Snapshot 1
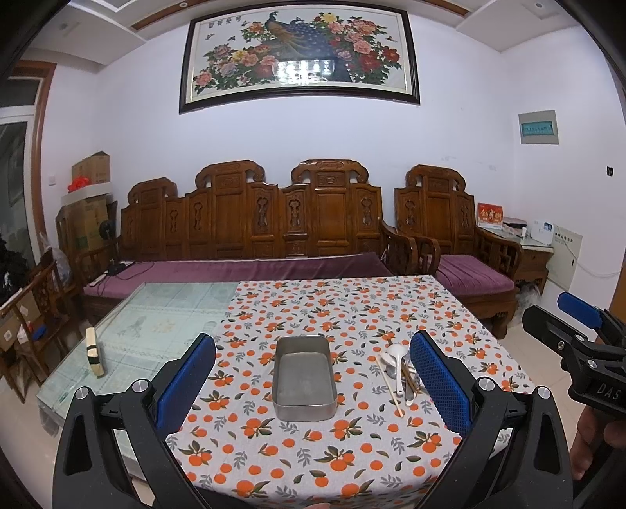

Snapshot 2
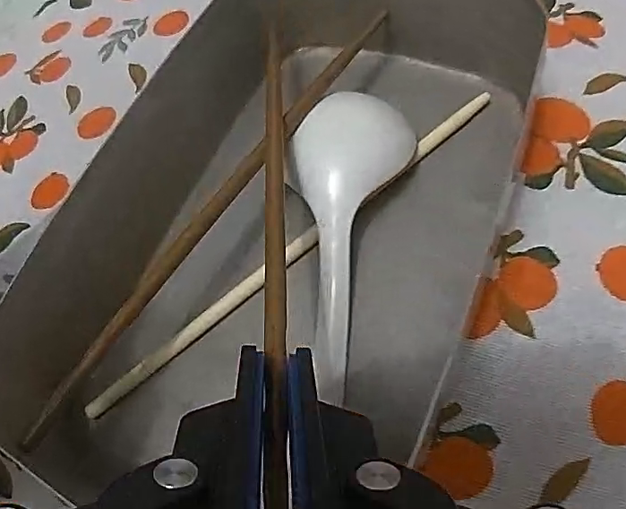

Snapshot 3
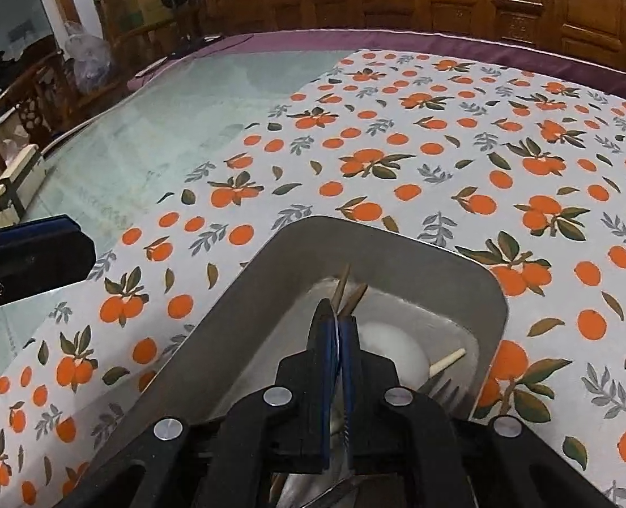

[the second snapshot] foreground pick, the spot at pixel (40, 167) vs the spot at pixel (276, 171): The spot at pixel (276, 171).
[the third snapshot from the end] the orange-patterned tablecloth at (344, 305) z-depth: 0.79 m.
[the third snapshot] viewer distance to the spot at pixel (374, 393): 0.08 m.
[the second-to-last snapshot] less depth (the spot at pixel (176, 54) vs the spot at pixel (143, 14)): The spot at pixel (176, 54).
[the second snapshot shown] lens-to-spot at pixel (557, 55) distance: 0.22 m.
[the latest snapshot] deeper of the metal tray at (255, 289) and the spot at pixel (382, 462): The metal tray at (255, 289).
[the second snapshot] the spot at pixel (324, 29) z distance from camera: 0.23 m.
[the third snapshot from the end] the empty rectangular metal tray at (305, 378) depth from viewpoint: 0.50 m.
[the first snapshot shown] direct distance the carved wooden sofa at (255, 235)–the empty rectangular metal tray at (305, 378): 1.24 m.
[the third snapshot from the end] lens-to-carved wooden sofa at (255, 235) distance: 1.59 m.
